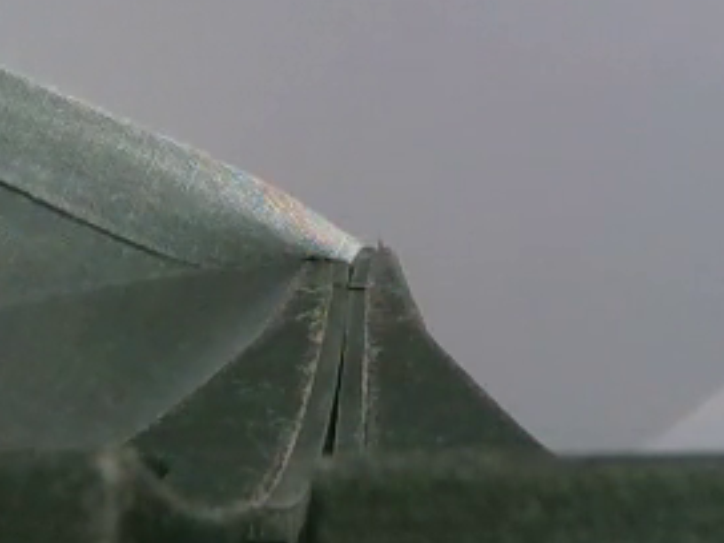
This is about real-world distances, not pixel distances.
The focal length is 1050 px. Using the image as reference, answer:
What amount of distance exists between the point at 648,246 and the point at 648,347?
0.08 meters

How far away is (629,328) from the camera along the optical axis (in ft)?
2.24

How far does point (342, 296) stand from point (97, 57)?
0.54 metres

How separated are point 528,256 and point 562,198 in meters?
0.05

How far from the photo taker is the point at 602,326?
2.250 ft

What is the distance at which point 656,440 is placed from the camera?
2.397 ft

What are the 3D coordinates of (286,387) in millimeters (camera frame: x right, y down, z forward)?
(-7, 10, 96)

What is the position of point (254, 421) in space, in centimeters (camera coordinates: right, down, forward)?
(-0.9, 1.2, 8.8)

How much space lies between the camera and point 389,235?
666mm

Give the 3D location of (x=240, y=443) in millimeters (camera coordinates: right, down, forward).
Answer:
(-9, 13, 83)

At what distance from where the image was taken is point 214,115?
634 mm

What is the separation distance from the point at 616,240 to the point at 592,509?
2.071 feet

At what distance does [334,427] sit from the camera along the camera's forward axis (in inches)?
3.48

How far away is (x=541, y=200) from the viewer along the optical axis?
63.7cm

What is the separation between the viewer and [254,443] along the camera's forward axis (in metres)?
0.08

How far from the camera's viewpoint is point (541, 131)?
24.02 inches
